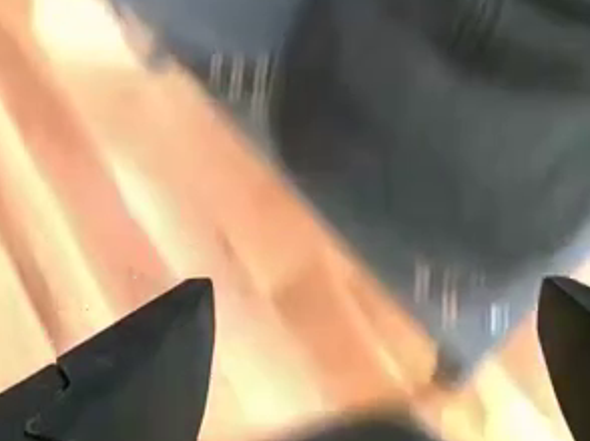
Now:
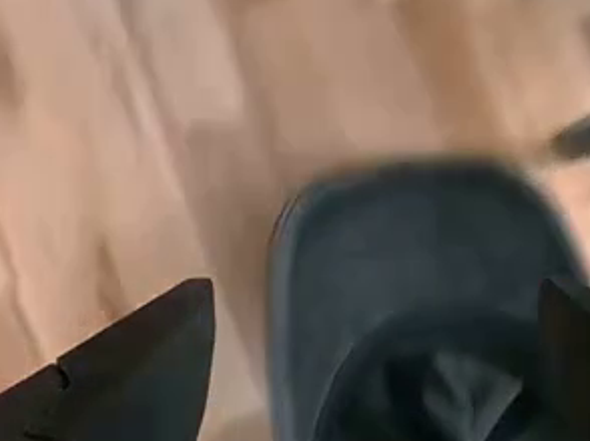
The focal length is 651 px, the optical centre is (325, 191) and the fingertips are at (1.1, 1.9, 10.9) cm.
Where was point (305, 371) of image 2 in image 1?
out of view
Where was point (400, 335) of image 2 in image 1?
out of view
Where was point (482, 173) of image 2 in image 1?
[377, 428]
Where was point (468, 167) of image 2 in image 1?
[363, 424]
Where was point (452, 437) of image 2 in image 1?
out of view
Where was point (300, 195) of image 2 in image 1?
out of view
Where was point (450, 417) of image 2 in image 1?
out of view
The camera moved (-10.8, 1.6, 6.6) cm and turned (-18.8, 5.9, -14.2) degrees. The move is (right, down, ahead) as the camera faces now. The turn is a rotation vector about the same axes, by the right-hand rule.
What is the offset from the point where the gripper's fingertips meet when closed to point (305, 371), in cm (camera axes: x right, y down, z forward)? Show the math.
In image 1: out of view, so can't triangulate
Depth by eye ≈ 25.5 cm
Right of the camera = (x - centre x) * depth / focal length = (305 - 325) * 25.5 / 651 = -0.8 cm
Down from the camera = (y - centre y) * depth / focal length = (371 - 191) * 25.5 / 651 = 7.1 cm
From the fingertips = (right, down, depth) - fingertips = (-0.8, 7.1, 25.5) - (1.1, 1.9, 10.9) = (-1.9, 5.2, 14.6) cm
If I closed now, would that point be between the fingertips? no
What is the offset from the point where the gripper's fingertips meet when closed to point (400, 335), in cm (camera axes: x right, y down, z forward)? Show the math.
In image 1: out of view, so can't triangulate
Depth by eye ≈ 30.0 cm
Right of the camera = (x - centre x) * depth / focal length = (400 - 325) * 30.0 / 651 = 3.5 cm
Down from the camera = (y - centre y) * depth / focal length = (335 - 191) * 30.0 / 651 = 6.6 cm
From the fingertips = (right, down, depth) - fingertips = (3.5, 6.6, 30.0) - (1.1, 1.9, 10.9) = (2.4, 4.7, 19.1) cm
If I closed now, would that point be between the fingertips? no
